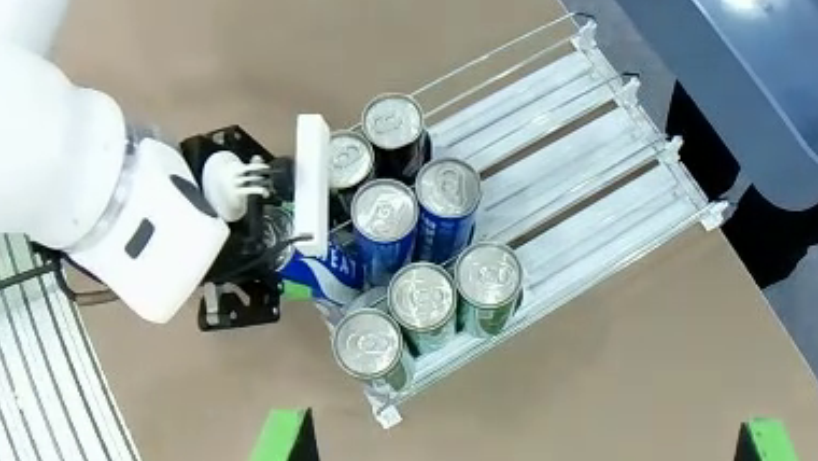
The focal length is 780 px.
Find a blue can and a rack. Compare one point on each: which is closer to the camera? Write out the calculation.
Blue can: pixel (450, 186), depth ≈ 59.9 cm
Rack: pixel (588, 188), depth ≈ 74.9 cm
Compare the depths: 59.9 < 74.9
Closer to the camera: blue can
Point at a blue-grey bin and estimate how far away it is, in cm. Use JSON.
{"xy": [804, 5], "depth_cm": 56.0}
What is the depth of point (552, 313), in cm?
71.4
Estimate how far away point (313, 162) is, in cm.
41.6
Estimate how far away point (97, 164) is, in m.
0.344
